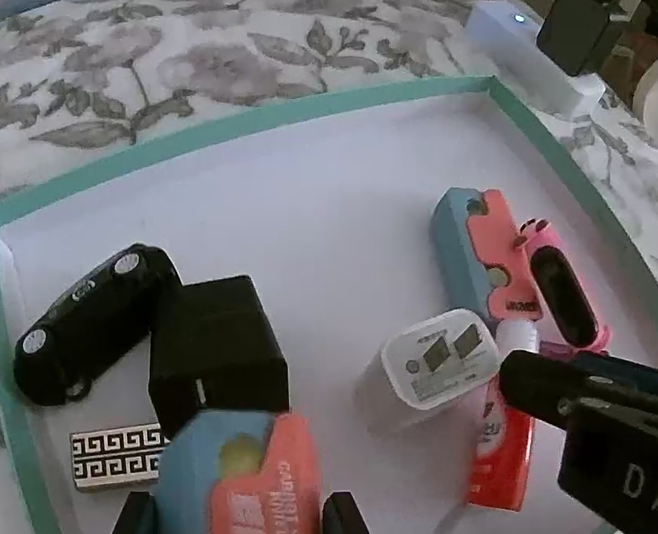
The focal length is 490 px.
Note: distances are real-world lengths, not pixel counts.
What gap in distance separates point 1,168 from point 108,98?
0.076 m

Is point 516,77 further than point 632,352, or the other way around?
point 516,77

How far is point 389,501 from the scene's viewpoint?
16.6 cm

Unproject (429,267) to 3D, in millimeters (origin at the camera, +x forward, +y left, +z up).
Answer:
(223, -46, 1)

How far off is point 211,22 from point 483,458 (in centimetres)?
32.1

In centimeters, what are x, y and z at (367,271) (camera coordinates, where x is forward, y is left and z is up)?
(21.6, -1.7, -0.2)

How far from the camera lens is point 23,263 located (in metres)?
0.193

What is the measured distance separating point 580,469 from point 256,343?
4.01 inches

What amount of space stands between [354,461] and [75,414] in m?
0.110

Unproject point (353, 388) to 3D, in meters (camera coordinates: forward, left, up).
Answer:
(0.187, -0.010, -0.047)

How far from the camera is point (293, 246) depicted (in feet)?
0.712

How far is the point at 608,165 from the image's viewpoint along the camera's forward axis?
0.307 m

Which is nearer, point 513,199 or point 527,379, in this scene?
point 527,379

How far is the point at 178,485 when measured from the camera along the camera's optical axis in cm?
9.8

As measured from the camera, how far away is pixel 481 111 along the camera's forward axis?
29.0cm

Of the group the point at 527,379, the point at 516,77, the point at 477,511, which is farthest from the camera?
the point at 516,77

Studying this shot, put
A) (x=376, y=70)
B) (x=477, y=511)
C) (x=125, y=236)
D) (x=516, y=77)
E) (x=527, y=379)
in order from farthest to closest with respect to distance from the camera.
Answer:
1. (x=516, y=77)
2. (x=376, y=70)
3. (x=125, y=236)
4. (x=477, y=511)
5. (x=527, y=379)

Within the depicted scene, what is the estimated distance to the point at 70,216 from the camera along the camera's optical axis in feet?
0.672

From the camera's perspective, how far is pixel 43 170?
226mm

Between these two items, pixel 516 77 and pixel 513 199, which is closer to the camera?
pixel 513 199

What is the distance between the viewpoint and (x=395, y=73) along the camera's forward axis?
1.004 ft

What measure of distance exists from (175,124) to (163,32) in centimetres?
10.9

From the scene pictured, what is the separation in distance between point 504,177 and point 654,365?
5.18 inches
